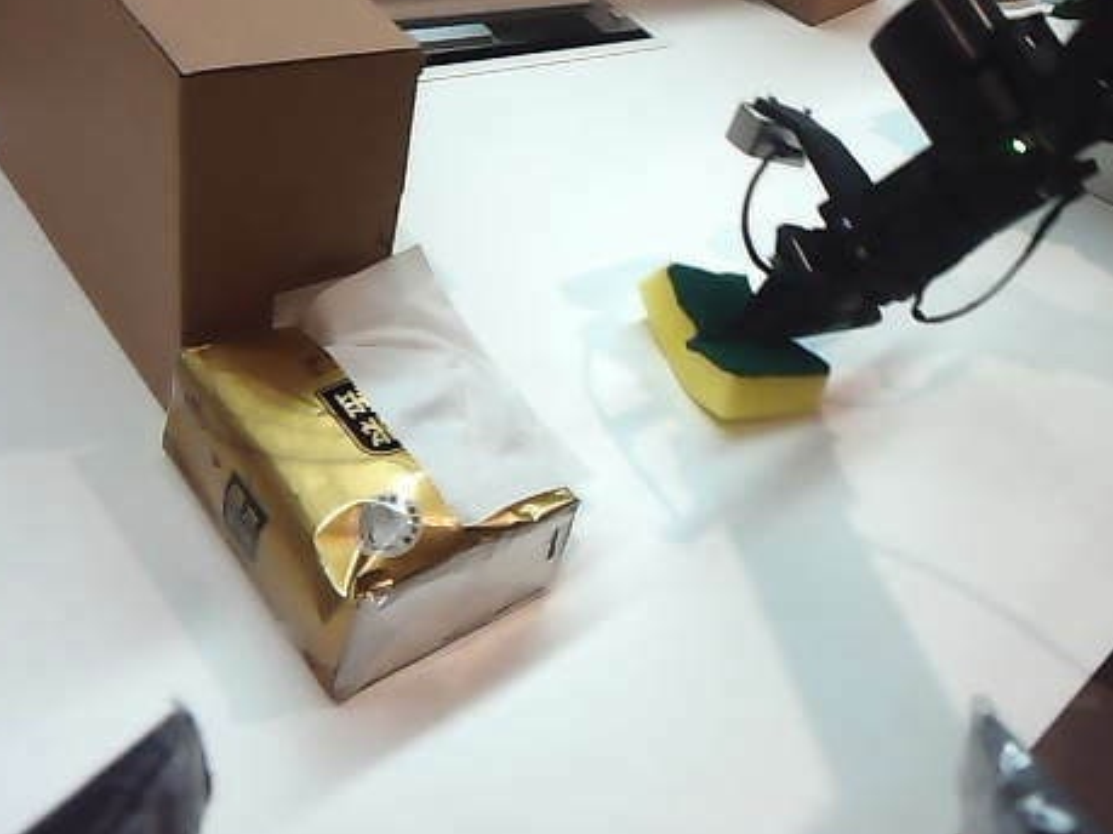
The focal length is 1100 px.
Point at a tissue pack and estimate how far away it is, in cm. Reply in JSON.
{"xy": [367, 566], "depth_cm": 37.2}
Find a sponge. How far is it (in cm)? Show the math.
Pixel: (740, 381)
Edges: (654, 271), (791, 416)
Apparent span = sqrt((791 - 654)^2 + (416 - 271)^2) = 199 px
Real span ≈ 10.8 cm
Distance = focal length * real span / apparent span = 1100 * 10.8 / 199 = 59.7 cm
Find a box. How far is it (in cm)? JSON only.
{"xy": [195, 93], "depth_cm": 36.2}
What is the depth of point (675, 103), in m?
0.845
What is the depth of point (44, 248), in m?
0.519
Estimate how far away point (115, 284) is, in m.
0.468
